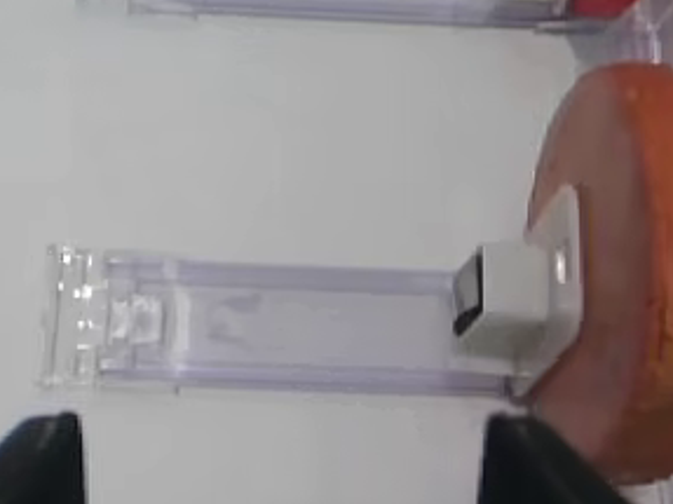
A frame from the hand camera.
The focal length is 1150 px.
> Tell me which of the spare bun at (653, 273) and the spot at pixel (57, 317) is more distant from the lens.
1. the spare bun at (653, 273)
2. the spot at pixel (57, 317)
2. the spot at pixel (57, 317)
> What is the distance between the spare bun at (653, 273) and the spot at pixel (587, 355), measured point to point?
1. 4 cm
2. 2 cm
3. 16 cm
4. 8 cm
1. 4 cm
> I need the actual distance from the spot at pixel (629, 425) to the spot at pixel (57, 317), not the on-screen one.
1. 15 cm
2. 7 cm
1. 15 cm
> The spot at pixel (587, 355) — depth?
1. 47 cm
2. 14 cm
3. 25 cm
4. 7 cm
3. 25 cm
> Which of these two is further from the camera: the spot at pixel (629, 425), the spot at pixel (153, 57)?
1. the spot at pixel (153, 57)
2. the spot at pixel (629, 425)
1. the spot at pixel (153, 57)
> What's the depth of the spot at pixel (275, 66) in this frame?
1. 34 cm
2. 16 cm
1. 34 cm
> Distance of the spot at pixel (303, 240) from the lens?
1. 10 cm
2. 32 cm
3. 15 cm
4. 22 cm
2. 32 cm
